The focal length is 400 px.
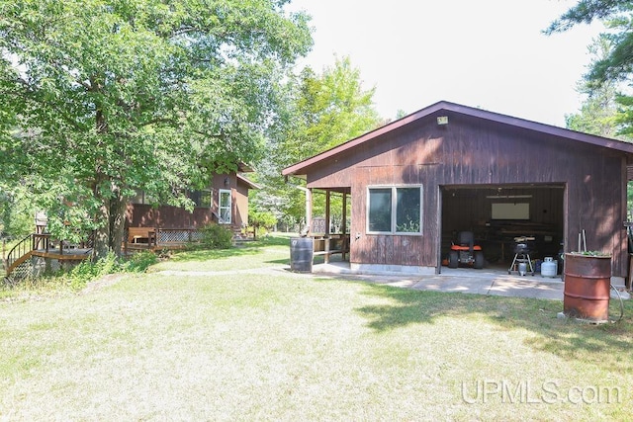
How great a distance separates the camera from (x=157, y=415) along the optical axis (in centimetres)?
304

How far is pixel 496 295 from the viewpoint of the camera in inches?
276

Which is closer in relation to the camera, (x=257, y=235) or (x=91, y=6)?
(x=91, y=6)

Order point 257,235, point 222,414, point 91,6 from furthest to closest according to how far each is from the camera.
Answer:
point 257,235 → point 91,6 → point 222,414

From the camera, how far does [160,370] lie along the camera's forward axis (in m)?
3.87

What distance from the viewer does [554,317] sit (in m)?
5.40

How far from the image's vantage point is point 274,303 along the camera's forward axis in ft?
20.8

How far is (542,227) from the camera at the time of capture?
490 inches

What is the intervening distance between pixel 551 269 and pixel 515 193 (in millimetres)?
4574

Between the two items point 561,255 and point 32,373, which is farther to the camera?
point 561,255

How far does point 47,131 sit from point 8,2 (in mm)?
3031

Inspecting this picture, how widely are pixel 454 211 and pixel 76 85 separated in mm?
11790

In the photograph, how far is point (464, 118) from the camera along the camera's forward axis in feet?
29.6

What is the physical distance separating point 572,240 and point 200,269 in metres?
8.82

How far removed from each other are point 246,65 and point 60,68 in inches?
203

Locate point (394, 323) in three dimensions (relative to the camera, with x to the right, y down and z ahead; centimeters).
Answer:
(101, 147, 521)

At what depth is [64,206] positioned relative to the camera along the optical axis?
8.36 meters

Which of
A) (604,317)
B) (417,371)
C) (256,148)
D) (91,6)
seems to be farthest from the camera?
(256,148)

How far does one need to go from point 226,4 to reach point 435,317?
1002 centimetres

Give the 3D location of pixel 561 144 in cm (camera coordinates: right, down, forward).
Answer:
(503, -136, 822)

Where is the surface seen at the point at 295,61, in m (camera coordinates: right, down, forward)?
(-0.83, -5.82, 15.60)

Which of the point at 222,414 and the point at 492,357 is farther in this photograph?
the point at 492,357

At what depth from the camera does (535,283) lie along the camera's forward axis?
8297mm
